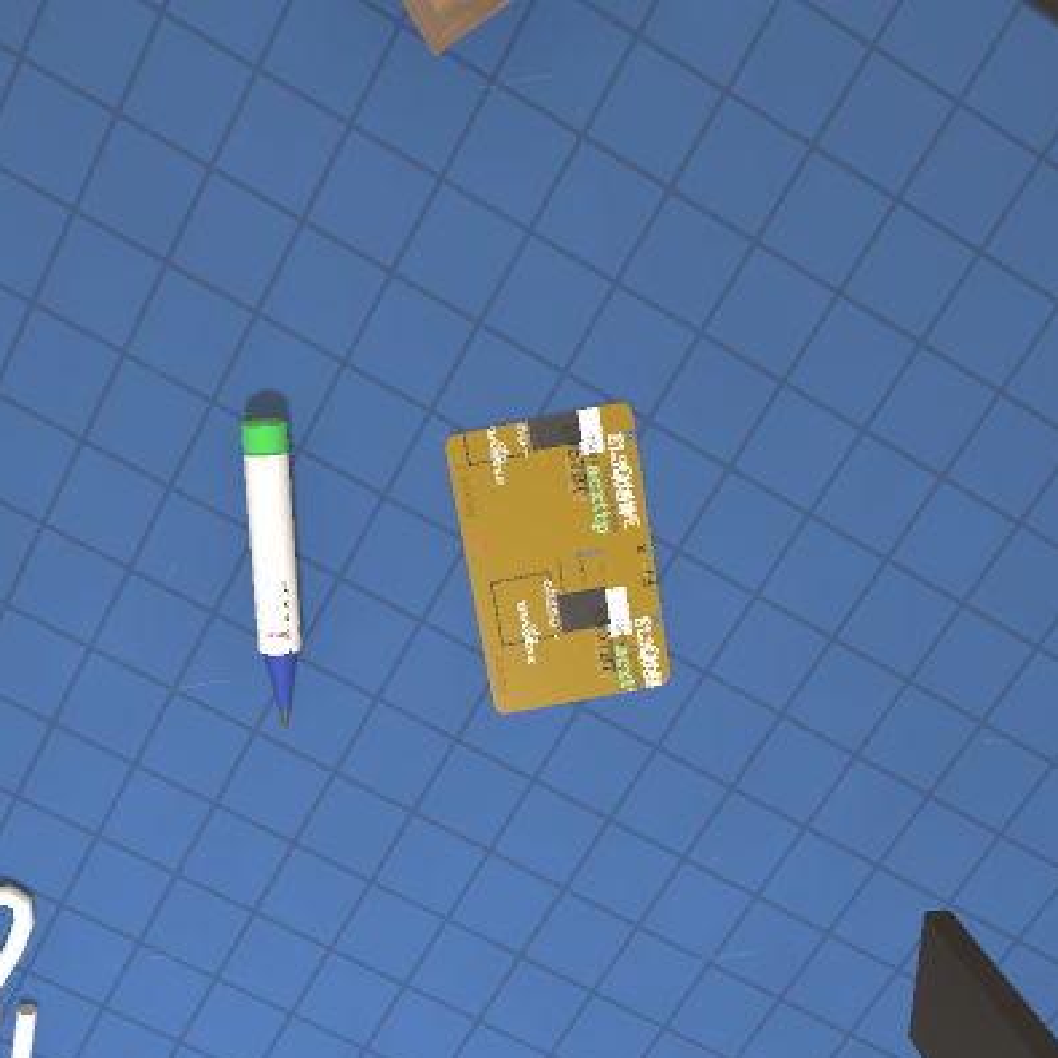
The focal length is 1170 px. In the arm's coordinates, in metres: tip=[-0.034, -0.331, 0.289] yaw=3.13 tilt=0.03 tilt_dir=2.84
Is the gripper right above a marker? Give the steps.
Marker: pixel (271, 553)
Spot straight below the gripper: (432, 565)
Offset right in the picture: about -0.046 m
Offset up in the picture: about 0.006 m
Picture right, in the arm's axes = (cos(yaw), sin(yaw)) = (cos(3.13), sin(3.13)) = (-1.000, 0.012)
Picture up, in the arm's axes = (-sin(yaw), cos(yaw)) = (-0.012, -1.000)
Move = offset right * picture right + offset up * picture up = -0.046 * (-1.000, 0.012) + 0.006 * (-0.012, -1.000) = (0.046, -0.007) m
Target = tip + move = (-0.034, -0.331) + (0.046, -0.007) = (0.012, -0.338) m
Length of the move = sqrt(0.046^2 + (-0.007)^2) = 0.047 m
Lined up (within 0.02 m)? 0.047 >= 0.02, so no
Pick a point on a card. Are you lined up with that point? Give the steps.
Card: pixel (561, 558)
Spot straight below the gripper: (432, 565)
Offset right in the picture: about 0.038 m
Offset up in the picture: about 0.002 m
Picture right, in the arm's axes = (cos(yaw), sin(yaw)) = (cos(3.13), sin(3.13)) = (-1.000, 0.012)
Picture up, in the arm's axes = (-sin(yaw), cos(yaw)) = (-0.012, -1.000)
Move = offset right * picture right + offset up * picture up = 0.038 * (-1.000, 0.012) + 0.002 * (-0.012, -1.000) = (-0.038, -0.002) m
Target = tip + move = (-0.034, -0.331) + (-0.038, -0.002) = (-0.072, -0.333) m
Length of the move = sqrt((-0.038)^2 + (-0.002)^2) = 0.038 m
Lined up (within 0.02 m)? 0.038 >= 0.02, so no
